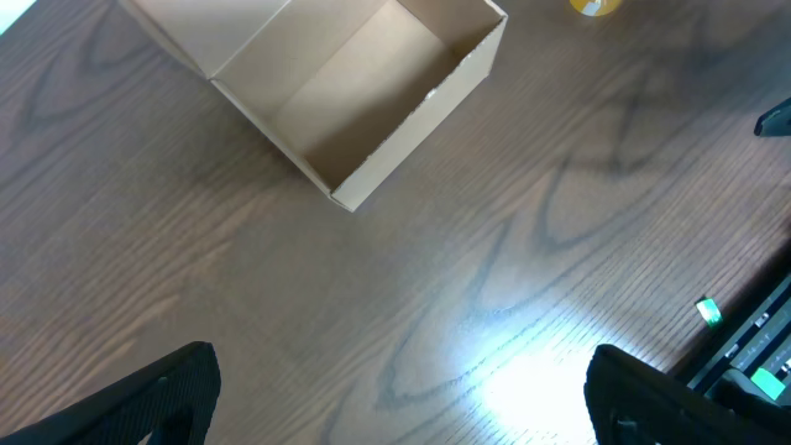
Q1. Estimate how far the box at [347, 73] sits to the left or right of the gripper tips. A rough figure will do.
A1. 5 cm to the left.

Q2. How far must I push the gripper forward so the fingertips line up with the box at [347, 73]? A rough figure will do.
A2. Still 36 cm.

